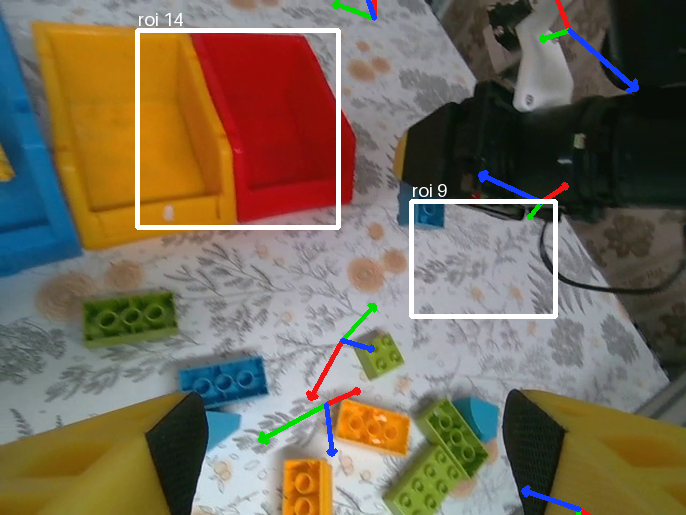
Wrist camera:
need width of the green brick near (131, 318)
36 millimetres.

